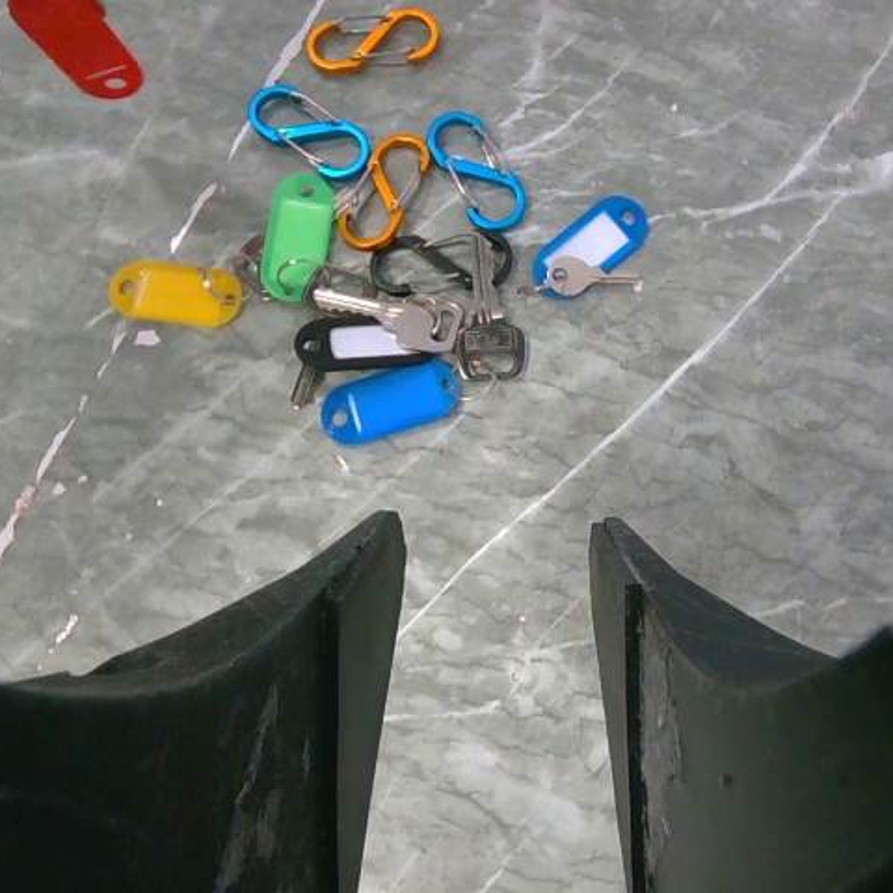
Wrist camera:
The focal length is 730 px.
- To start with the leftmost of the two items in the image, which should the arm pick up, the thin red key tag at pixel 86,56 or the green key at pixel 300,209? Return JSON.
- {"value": "the thin red key tag"}
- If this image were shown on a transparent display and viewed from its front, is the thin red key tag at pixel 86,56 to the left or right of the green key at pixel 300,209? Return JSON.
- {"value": "left"}
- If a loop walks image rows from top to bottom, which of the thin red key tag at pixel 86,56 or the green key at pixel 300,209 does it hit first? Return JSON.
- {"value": "the thin red key tag"}
